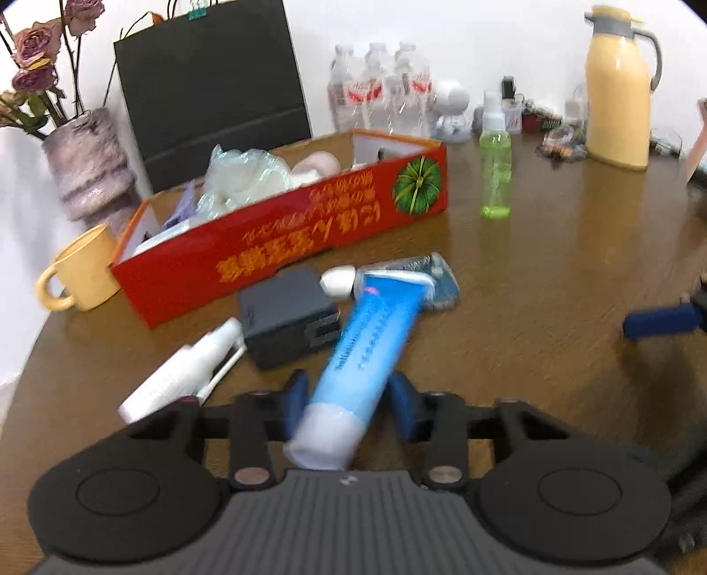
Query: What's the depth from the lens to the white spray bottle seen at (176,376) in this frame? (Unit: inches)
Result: 6.9 inches
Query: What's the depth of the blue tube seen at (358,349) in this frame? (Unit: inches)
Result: 6.3 inches
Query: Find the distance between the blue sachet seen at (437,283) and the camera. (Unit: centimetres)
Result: 22.8 centimetres
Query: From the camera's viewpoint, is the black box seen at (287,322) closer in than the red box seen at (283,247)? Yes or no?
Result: yes
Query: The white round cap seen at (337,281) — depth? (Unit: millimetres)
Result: 244 millimetres
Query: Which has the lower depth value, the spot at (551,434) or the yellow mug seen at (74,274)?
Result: the spot at (551,434)
